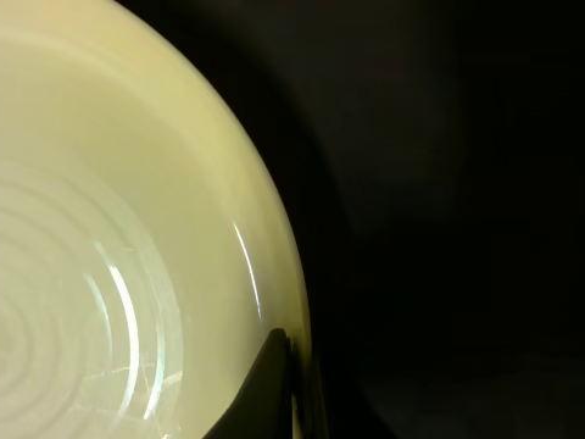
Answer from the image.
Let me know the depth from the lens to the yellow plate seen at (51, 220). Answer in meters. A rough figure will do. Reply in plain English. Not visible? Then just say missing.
I'd estimate 0.10 m.
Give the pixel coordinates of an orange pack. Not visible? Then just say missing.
missing
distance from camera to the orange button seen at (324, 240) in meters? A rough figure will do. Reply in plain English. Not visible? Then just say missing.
missing
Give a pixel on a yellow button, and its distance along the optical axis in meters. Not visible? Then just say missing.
missing
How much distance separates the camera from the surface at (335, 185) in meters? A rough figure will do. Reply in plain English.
I'd say 0.10 m.
